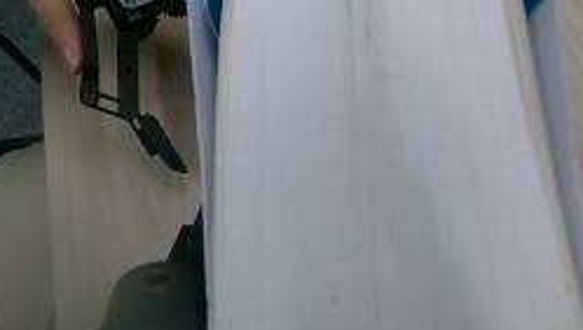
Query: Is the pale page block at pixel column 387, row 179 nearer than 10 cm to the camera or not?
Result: Yes
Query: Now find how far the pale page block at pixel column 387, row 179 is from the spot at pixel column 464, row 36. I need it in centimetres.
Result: 2.3 cm
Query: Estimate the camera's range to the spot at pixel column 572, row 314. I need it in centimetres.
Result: 6.0 cm
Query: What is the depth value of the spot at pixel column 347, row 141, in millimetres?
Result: 68 mm
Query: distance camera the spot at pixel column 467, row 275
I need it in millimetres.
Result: 62 mm
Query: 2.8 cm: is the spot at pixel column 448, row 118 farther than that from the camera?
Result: Yes
